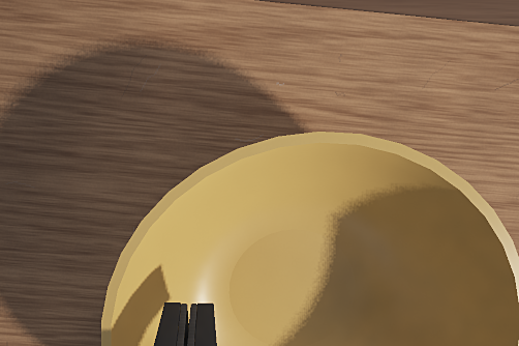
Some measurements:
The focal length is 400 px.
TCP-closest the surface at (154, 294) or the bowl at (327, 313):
the surface at (154, 294)
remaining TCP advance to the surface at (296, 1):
3.4 inches
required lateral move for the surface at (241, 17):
right
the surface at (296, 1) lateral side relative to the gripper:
right
